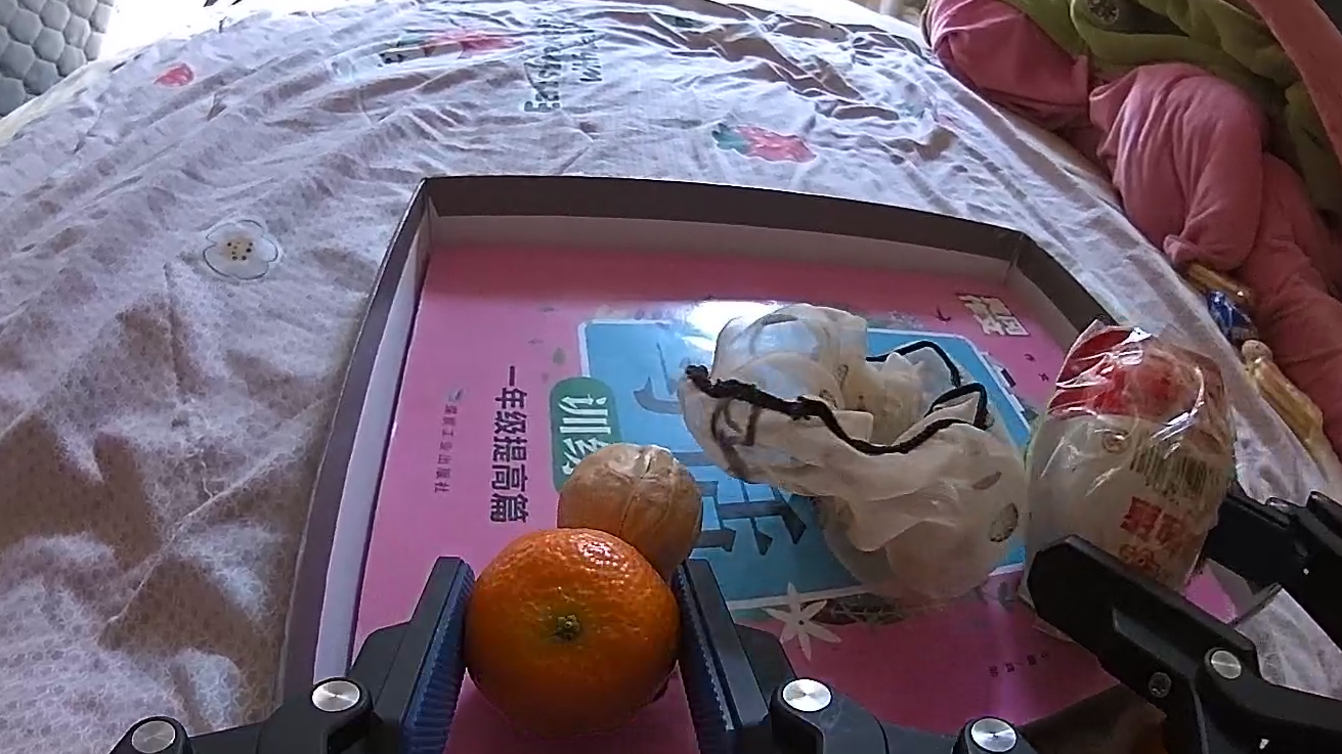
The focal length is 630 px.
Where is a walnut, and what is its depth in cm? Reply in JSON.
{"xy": [635, 498], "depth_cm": 13.3}
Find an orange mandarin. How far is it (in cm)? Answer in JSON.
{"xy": [575, 647], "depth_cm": 9.6}
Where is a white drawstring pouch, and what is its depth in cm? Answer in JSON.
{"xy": [856, 447], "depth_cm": 10.8}
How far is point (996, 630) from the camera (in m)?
0.135
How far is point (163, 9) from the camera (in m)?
0.695
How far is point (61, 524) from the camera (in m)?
0.139
